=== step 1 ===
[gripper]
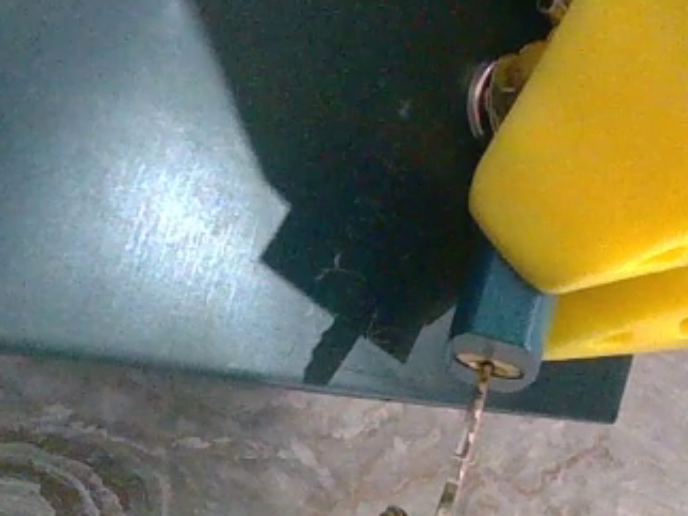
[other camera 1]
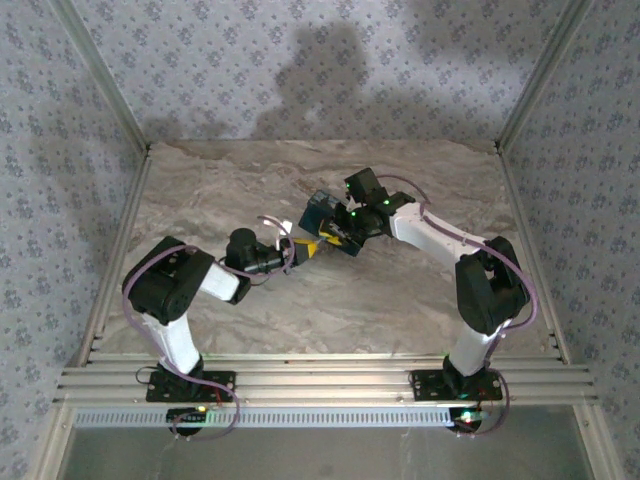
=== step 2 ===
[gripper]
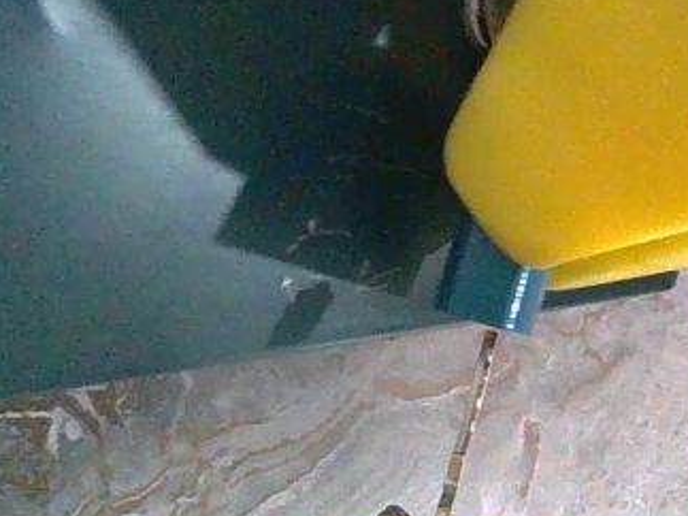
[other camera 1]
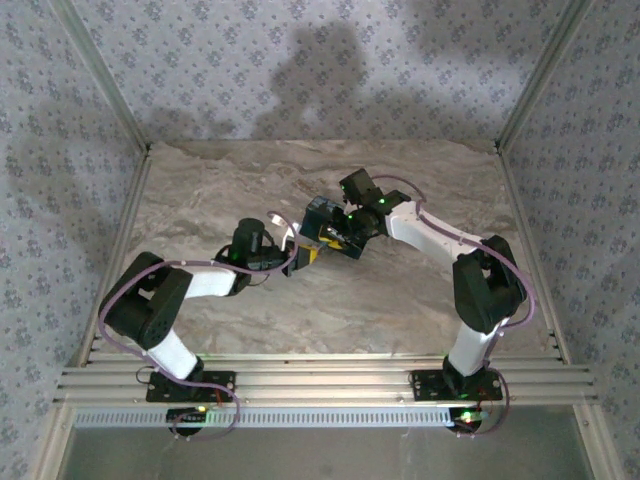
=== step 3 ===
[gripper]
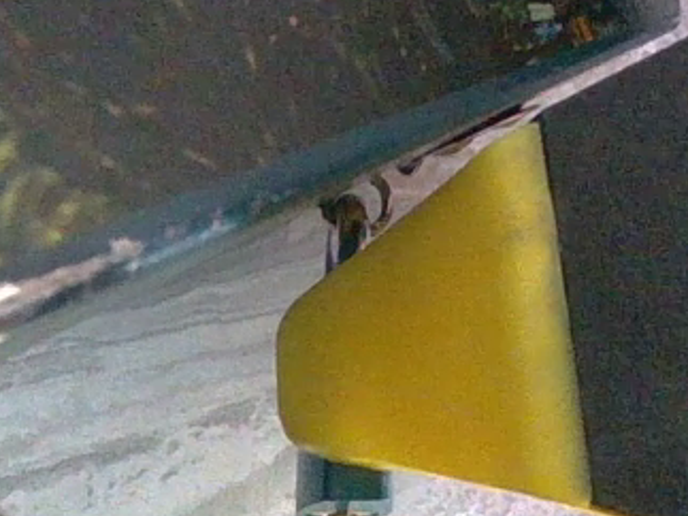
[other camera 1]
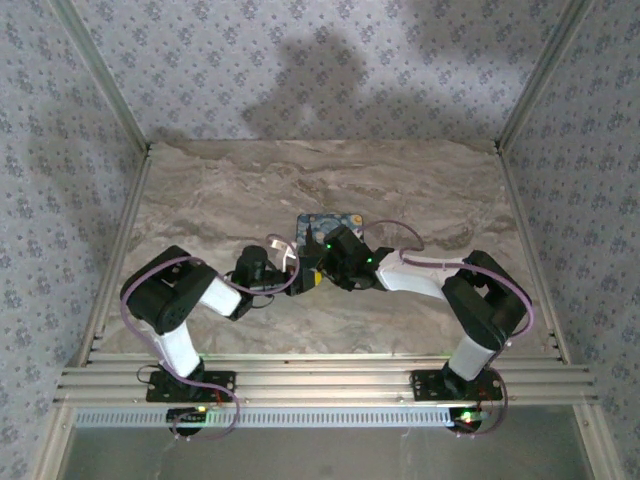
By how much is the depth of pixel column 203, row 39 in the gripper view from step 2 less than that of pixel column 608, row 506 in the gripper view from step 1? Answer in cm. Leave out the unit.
21.8
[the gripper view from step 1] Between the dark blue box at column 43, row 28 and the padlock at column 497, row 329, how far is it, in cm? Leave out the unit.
5.2
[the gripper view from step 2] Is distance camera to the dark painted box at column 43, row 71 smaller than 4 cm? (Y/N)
N
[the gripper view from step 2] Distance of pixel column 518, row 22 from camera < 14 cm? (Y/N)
Y
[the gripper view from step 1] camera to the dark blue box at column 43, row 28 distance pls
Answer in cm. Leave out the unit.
7.3
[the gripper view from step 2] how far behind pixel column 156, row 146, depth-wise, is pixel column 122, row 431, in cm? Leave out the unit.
10.7
